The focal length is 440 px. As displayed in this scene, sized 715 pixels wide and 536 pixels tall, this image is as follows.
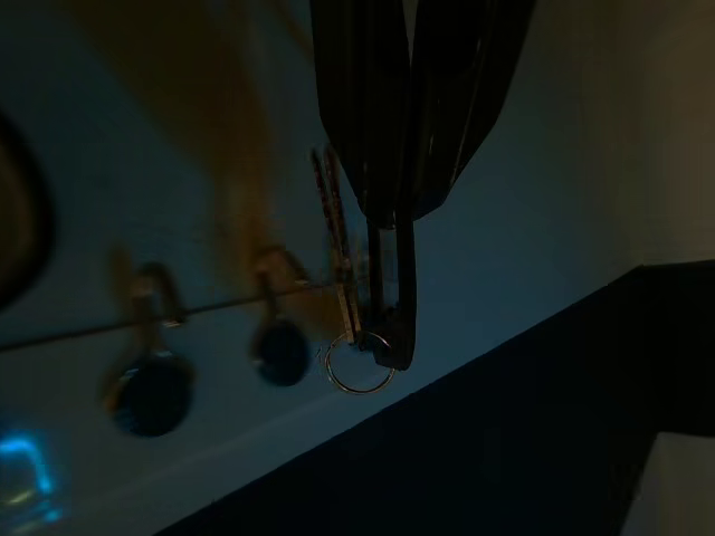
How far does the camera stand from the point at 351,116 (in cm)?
7.7

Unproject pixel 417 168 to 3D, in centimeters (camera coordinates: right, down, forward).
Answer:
(1.1, -2.0, 8.4)

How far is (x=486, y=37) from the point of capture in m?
0.067

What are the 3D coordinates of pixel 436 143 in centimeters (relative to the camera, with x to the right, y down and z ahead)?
(1.4, -2.4, 7.9)

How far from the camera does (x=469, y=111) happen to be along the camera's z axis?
0.244ft

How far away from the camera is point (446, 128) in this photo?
77 mm

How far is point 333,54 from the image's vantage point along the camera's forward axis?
0.071 meters

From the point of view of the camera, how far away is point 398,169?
0.276ft

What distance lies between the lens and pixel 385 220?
9.7 cm

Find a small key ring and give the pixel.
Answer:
[358, 364]

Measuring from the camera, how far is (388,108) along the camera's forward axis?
0.074m
